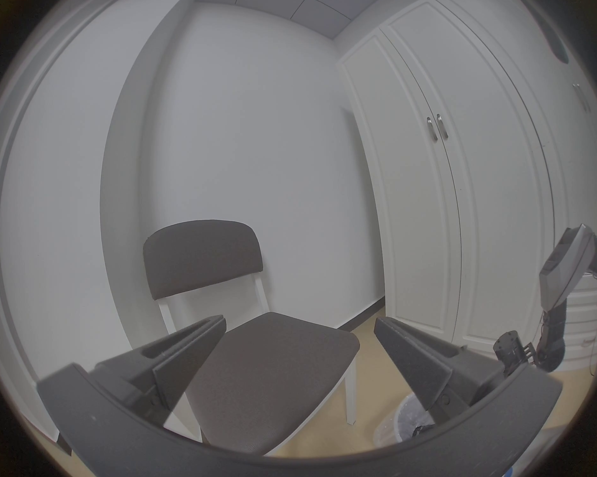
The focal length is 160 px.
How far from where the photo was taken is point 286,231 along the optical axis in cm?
77.5

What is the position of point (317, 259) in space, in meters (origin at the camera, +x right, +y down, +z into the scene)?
(0.098, 0.114, 0.862)

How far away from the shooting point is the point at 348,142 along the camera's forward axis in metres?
1.039

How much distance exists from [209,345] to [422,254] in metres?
0.835

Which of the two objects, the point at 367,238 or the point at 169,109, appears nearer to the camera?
the point at 169,109

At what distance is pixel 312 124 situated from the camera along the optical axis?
0.882m

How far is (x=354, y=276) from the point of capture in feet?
3.326

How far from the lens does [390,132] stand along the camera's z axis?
2.105 feet

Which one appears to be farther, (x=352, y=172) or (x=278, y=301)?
(x=352, y=172)

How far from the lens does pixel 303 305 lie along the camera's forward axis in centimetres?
81.1

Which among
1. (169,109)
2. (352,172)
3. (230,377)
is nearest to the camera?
(230,377)

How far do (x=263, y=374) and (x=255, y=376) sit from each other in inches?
0.69

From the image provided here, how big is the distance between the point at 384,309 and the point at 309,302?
727mm

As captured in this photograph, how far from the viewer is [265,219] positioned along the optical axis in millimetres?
723

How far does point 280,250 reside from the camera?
0.756 m

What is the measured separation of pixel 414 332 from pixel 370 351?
3.218ft

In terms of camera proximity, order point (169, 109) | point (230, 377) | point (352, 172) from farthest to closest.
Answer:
1. point (352, 172)
2. point (169, 109)
3. point (230, 377)

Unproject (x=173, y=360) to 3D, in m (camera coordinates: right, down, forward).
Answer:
(-0.050, 0.049, 0.046)

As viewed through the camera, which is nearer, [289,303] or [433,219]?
[433,219]

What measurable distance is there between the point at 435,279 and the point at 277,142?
100.6cm

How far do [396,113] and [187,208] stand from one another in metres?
1.012

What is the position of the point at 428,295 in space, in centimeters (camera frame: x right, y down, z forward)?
(61.4, 26.9, 62.6)

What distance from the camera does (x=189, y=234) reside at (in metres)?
0.433
